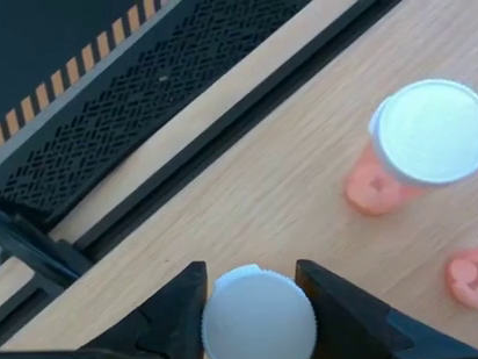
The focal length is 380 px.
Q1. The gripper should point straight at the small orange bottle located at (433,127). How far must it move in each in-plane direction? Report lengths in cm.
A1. Right: 4.2 cm / up: 4.4 cm

